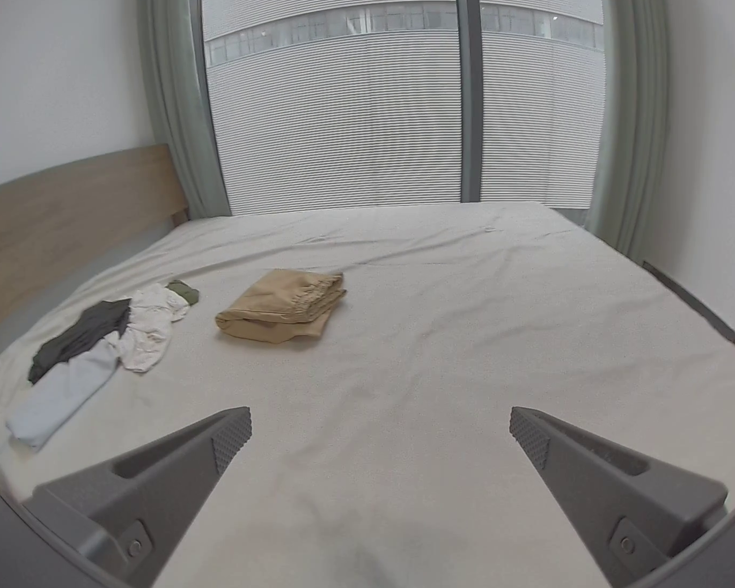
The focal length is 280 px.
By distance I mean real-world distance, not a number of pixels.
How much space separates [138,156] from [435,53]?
1.549 meters

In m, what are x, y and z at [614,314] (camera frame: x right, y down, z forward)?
(0.526, 0.054, 0.468)

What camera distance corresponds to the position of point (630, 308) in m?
0.477

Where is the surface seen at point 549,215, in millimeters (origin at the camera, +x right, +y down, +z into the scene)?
(792, -330, 1039)

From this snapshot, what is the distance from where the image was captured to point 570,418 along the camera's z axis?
31.2cm

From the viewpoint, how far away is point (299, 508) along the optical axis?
0.887 ft

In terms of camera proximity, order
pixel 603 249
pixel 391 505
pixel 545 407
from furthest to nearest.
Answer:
pixel 603 249, pixel 545 407, pixel 391 505

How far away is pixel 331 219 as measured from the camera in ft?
3.908

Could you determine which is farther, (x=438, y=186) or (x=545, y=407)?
(x=438, y=186)

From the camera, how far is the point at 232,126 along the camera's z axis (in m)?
1.296

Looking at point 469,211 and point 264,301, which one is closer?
point 264,301

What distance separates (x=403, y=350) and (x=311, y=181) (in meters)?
1.232

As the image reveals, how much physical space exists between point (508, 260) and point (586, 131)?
1086mm

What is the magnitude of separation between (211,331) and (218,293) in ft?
0.565

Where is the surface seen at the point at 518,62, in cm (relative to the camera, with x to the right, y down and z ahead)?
(70.8, -107.9, 94.1)

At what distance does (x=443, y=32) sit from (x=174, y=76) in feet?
4.478

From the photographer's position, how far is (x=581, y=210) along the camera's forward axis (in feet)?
4.138

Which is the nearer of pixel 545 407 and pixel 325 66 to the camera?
pixel 545 407

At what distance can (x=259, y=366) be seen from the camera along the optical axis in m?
0.473

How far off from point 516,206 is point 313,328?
1166 millimetres

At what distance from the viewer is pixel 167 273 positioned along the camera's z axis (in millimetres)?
824

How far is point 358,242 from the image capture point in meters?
0.916

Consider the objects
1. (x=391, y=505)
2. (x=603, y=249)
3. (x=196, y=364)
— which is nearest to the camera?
(x=391, y=505)
